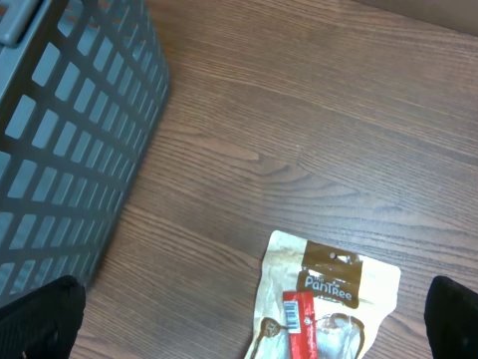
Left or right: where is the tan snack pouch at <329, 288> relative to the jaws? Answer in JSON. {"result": "right"}
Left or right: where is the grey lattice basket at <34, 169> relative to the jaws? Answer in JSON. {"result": "left"}
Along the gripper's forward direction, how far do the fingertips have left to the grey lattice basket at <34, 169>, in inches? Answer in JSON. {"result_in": 5.0}
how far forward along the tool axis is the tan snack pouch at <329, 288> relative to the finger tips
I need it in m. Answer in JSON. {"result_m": 0.200}
